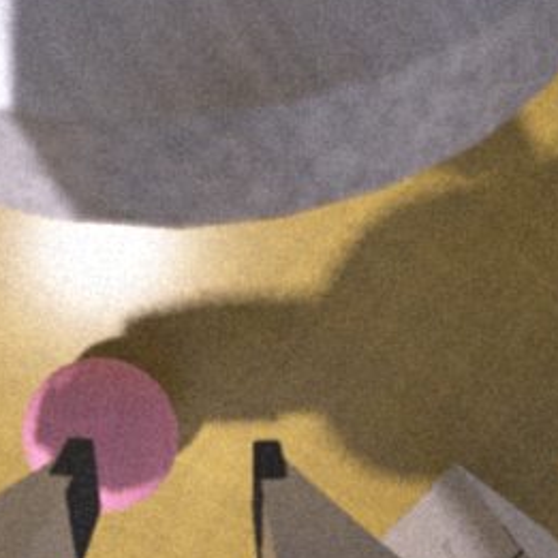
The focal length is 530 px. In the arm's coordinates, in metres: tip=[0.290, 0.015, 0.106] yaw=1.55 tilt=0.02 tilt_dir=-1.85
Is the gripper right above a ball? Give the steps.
Ball: pixel (114, 424)
Going straight down, the gripper lands at: (191, 386)
Gap right in the picture ≈ -0.015 m
Gap up in the picture ≈ 0.005 m, ignoring height (the point only appears below the landing spot because of the viewpoint)
Picture right, in the arm's axes = (cos(yaw), sin(yaw)) = (cos(1.55), sin(1.55)) = (0.021, 1.000)
Picture up, in the arm's axes = (-sin(yaw), cos(yaw)) = (-1.000, 0.021)
Move = gap right × picture right + gap up × picture up = -0.015 × (0.021, 1.000) + 0.005 × (-1.000, 0.021) = (-0.005, -0.015) m
Target = tip + move = (0.290, 0.015) + (-0.005, -0.015) = (0.285, 0.000) m
Length of the move = √((-0.005)² + (-0.015)²) = 0.016 m
Lined up (within 0.02 m)? 0.016 < 0.02, so yes
